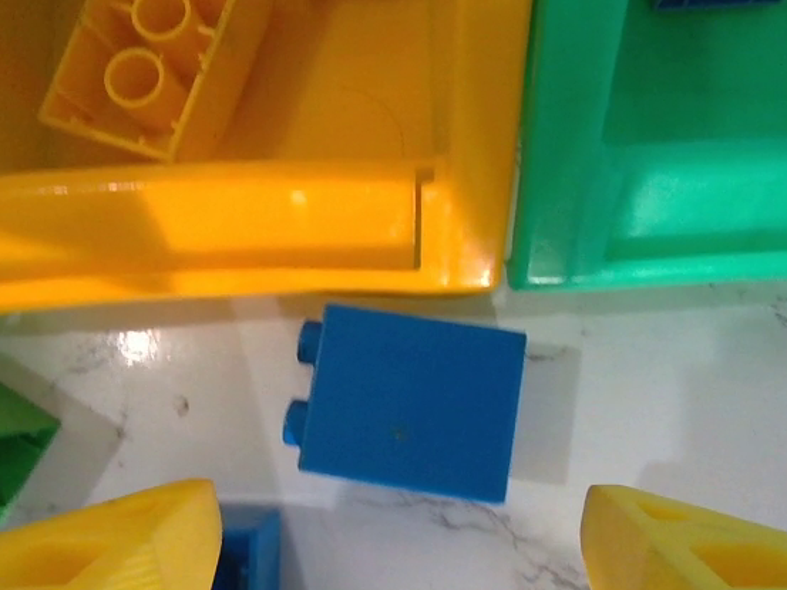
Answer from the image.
Tell me the distance between the camera and the blue lego at pixel [413, 405]. I need it in m. Tell me briefly.
Answer:
Close to 0.102 m.
Please give distance of the yellow-orange bin at pixel [387, 86] from the blue lego at pixel [413, 405]. I need it in m. Answer in a sentence.
Answer:
It's about 0.082 m.
With the gripper opened to 0.085 m, will the blue lego at pixel [413, 405] fit between the fingers? True or false?
Answer:
True.
How far is the yellow-orange bin from where the picture was taken? I need it in m. Tell me briefly.
Answer:
Estimated at 0.140 m.
